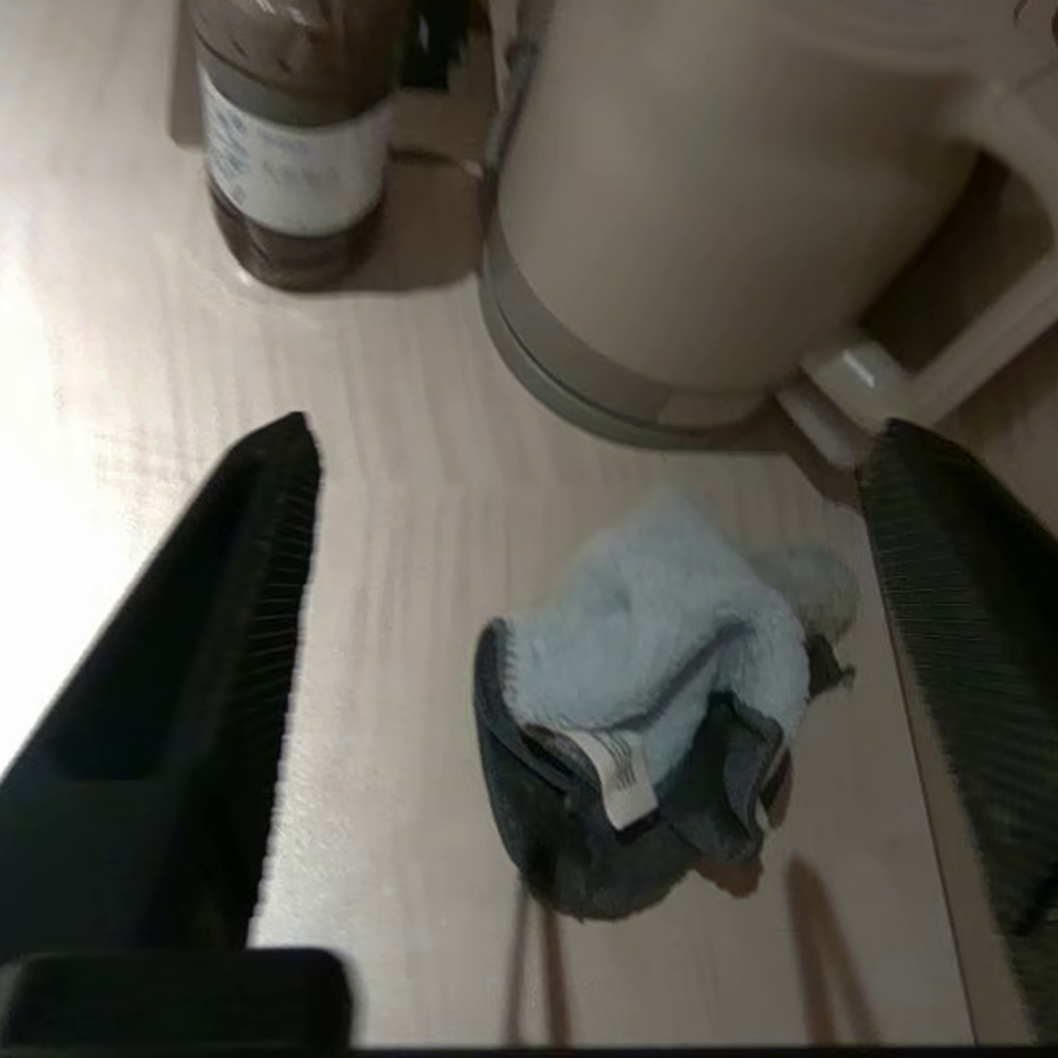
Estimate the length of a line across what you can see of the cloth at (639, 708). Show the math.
Actual span: about 12.9 cm
Endpoints: (546, 903), (722, 535)
Span in the image = sqrt((722 - 546)^2 + (903 - 535)^2) = 408 px
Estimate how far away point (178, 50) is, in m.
0.442
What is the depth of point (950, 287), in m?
0.328
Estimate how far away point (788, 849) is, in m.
0.357
